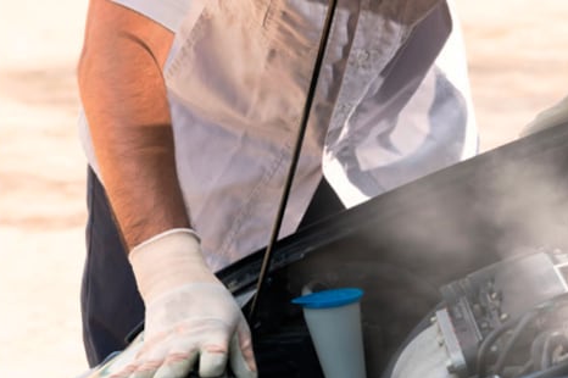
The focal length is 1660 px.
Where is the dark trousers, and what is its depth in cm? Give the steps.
Location: (117, 276)
Opposite edges: (81, 298), (324, 181)
Size in pixels = sqrt((324 - 81)^2 + (298 - 181)^2) = 270 px
True size: about 43.4 cm
Distance from the camera = focal length * true size / size in pixels = 1660 * 43.4 / 270 = 266.8 cm
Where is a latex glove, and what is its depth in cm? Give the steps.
Location: (183, 320)
Opposite edges: (172, 229), (189, 372)
Size in pixels = sqrt((189 - 172)^2 + (372 - 229)^2) = 144 px
True size: about 17.3 cm
Distance from the camera = focal length * true size / size in pixels = 1660 * 17.3 / 144 = 199.4 cm
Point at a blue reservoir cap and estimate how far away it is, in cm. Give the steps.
Location: (329, 298)
Opposite edges: (293, 303), (361, 294)
Size in pixels = sqrt((361 - 293)^2 + (303 - 294)^2) = 69 px
True size: about 8.2 cm
Distance from the camera = focal length * true size / size in pixels = 1660 * 8.2 / 69 = 197.3 cm
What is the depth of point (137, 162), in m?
2.313
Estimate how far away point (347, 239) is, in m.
2.112
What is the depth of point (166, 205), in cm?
226.0
